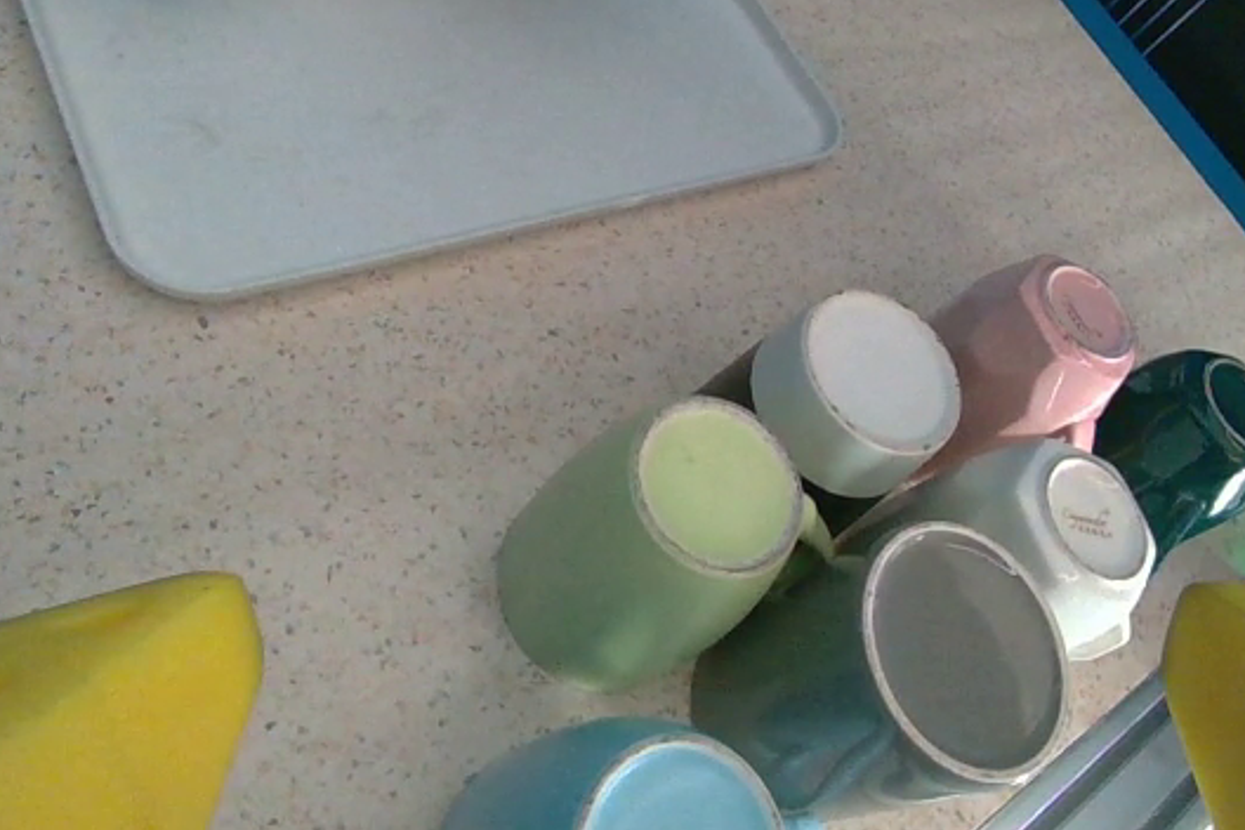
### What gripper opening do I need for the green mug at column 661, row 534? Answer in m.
0.071 m

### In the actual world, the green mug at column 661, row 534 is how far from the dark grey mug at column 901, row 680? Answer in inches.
3.1 in

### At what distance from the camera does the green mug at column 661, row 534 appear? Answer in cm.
25.9 cm

